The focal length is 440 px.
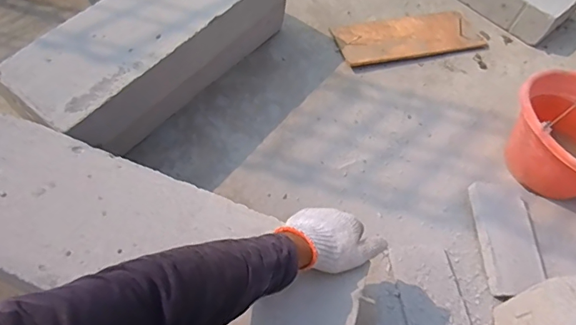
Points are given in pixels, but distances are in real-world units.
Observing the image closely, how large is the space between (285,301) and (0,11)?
3.320 feet

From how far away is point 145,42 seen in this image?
2.470ft

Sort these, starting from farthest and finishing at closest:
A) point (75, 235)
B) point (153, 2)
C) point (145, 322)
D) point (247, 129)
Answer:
point (247, 129) > point (153, 2) > point (75, 235) > point (145, 322)

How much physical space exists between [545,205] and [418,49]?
1.449ft

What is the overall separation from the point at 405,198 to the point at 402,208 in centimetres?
2.3

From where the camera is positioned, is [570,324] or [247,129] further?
[247,129]

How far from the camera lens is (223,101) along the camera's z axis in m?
0.950

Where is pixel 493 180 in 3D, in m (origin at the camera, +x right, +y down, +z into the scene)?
(0.407, 0.033, 0.918)

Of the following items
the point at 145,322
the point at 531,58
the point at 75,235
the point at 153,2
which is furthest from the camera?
the point at 531,58

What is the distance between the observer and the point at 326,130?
94.8 cm

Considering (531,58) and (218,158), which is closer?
(218,158)

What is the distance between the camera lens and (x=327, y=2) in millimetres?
1170

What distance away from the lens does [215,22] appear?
0.811 m

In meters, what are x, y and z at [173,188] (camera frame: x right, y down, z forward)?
(-0.162, 0.036, 0.620)

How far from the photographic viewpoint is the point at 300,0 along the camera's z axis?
1148mm

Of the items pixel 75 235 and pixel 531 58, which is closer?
pixel 75 235

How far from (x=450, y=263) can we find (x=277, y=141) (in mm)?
389

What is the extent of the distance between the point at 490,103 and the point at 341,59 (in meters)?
0.355

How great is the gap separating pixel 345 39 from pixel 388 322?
0.640 meters

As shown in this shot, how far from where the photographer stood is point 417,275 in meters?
0.790

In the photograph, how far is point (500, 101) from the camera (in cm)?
104.5

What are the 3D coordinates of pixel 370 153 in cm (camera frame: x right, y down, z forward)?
(17.0, -2.2, 93.4)

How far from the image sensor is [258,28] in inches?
38.42
